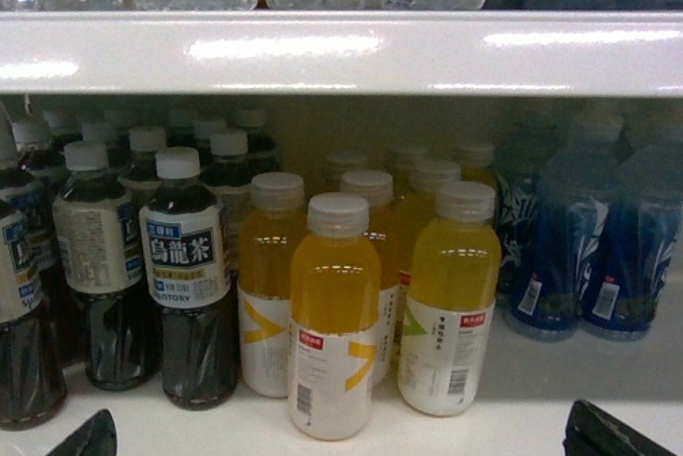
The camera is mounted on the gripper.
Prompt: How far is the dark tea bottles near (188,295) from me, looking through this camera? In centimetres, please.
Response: 39.7cm

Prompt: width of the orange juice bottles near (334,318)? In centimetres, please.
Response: 6.0cm

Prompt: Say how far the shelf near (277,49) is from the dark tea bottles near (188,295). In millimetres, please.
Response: 212mm

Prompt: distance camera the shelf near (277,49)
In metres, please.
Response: 0.222m

